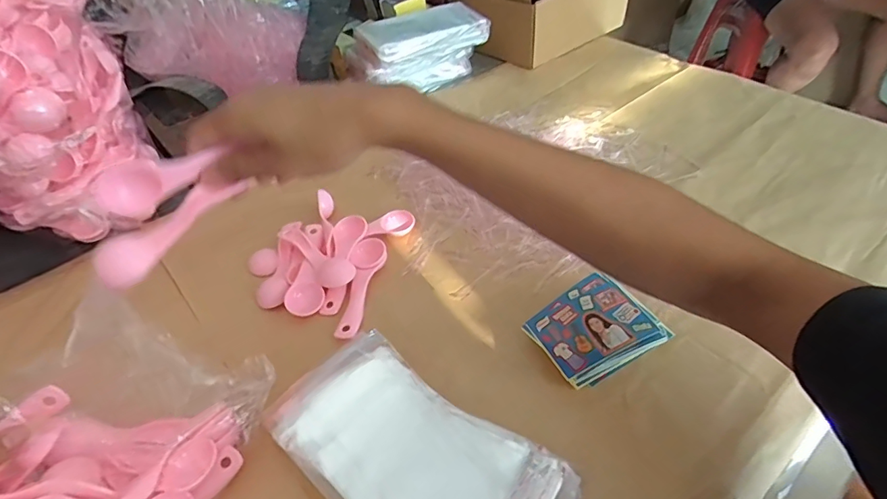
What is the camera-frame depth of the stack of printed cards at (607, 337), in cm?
40.2
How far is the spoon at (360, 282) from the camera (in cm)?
45.8
